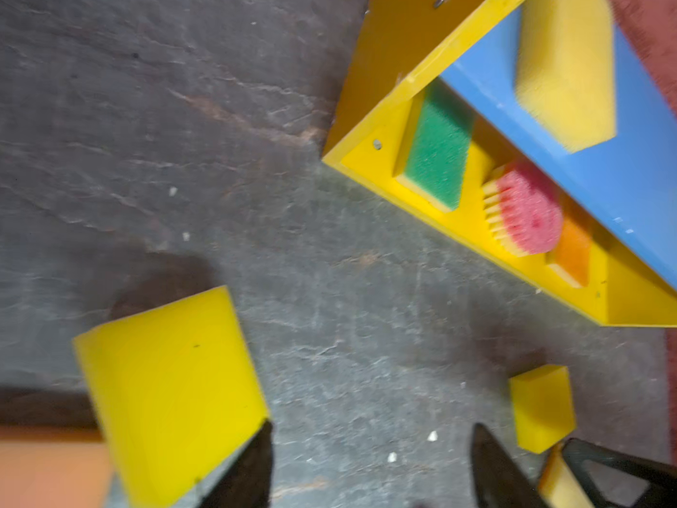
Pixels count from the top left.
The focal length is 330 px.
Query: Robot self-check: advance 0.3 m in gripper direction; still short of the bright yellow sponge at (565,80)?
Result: no
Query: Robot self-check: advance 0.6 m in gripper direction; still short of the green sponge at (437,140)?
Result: no
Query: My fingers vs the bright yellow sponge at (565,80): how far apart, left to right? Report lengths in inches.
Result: right 4.6 in
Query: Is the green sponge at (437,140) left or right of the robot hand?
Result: right
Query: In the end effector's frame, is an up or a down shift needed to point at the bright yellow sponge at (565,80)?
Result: up
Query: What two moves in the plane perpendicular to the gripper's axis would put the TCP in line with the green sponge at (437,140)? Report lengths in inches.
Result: right 2.7 in, then up 1.6 in
